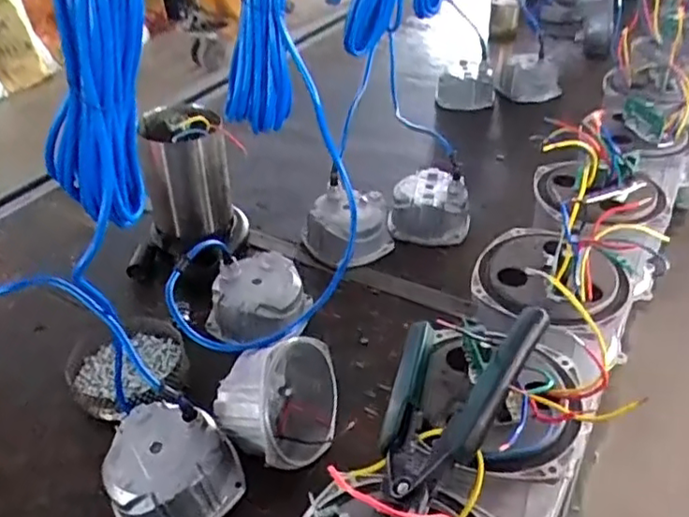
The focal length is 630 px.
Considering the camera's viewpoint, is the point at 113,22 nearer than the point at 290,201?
Yes

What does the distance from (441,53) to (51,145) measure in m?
1.405

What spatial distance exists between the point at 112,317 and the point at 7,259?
21.02 inches

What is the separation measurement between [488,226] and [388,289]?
22.3 cm

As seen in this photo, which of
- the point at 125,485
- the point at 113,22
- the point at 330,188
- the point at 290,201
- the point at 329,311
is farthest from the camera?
the point at 290,201

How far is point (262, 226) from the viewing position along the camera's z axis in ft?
3.658

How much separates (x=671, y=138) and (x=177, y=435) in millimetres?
661

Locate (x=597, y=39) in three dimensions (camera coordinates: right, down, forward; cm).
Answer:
(71.0, -61.3, 176.4)

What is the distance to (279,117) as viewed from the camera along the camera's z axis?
712mm

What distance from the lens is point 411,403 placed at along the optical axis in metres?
0.445

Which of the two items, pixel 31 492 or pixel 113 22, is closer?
pixel 113 22

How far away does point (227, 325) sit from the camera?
84.1 centimetres

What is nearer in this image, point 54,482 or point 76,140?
point 76,140

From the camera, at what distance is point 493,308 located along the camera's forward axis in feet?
1.812

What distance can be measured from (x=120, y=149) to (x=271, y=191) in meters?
0.705

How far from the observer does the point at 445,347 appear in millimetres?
501

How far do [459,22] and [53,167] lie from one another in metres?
1.206

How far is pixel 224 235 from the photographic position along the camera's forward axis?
3.338 feet

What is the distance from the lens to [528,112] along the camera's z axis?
151.1 centimetres

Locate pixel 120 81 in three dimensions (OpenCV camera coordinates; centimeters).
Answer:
(-17.4, -13.7, 48.8)

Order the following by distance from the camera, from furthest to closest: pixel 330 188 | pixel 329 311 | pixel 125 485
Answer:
1. pixel 330 188
2. pixel 329 311
3. pixel 125 485

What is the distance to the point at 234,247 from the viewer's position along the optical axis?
3.385 ft

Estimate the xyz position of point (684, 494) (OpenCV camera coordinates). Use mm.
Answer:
(821, 568, 1518)
